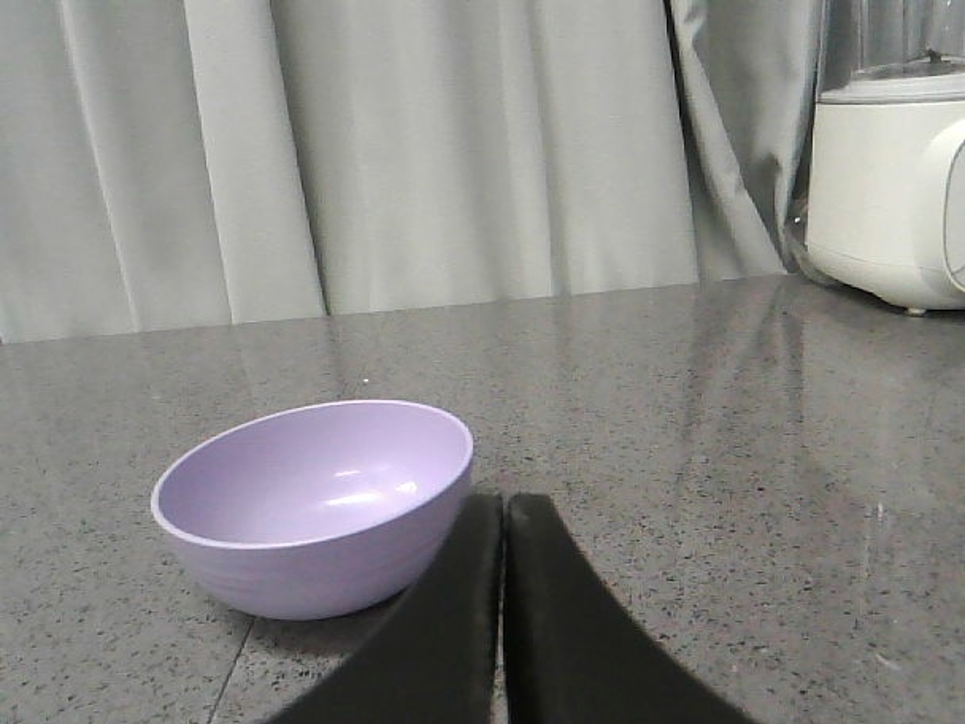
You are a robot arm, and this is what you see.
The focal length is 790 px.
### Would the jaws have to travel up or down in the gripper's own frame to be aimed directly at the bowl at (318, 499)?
Down

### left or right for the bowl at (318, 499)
left

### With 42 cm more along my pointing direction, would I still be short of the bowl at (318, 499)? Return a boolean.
False

